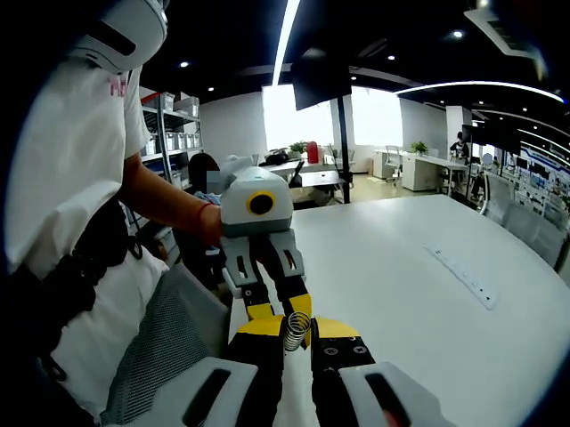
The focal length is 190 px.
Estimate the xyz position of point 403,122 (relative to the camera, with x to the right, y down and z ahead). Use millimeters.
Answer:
(2954, -2833, 3864)

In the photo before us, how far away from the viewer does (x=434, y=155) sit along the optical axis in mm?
3670

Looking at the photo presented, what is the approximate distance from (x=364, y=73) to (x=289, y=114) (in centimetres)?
208.6

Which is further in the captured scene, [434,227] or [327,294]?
[434,227]

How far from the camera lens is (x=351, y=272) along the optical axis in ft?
1.471

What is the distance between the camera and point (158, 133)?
1.445 meters

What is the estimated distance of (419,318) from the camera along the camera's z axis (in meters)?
0.286

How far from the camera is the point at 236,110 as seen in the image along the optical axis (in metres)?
3.499

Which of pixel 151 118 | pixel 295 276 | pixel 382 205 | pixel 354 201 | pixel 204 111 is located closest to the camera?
pixel 295 276

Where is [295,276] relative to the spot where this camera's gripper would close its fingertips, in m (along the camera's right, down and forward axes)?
(-0.002, -0.012, 0.062)

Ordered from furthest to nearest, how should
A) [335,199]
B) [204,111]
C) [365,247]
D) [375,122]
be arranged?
[375,122] → [204,111] → [335,199] → [365,247]

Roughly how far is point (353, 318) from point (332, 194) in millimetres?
2548

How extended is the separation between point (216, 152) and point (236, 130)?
0.679 metres

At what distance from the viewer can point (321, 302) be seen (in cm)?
37.7

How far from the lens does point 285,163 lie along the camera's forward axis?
2636mm

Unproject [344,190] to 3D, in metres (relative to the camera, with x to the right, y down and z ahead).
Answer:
(0.295, -0.212, 1.043)

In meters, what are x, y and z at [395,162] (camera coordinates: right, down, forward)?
(2.403, -1.528, 3.759)

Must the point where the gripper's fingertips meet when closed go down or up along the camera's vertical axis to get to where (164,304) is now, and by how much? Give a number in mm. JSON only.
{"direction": "down", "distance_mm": 68}

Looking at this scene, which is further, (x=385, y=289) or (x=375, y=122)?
(x=375, y=122)

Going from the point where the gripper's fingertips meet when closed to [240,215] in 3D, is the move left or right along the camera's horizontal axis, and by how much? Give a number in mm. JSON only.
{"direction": "left", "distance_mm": 54}

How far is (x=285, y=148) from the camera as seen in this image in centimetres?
385.9

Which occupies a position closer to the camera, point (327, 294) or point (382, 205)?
point (327, 294)

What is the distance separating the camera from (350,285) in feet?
1.348

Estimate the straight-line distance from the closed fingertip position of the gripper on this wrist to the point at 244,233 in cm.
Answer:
10.5

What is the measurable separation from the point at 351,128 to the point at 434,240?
434.9 centimetres

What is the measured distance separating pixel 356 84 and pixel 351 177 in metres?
4.206

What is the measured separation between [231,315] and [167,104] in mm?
2445
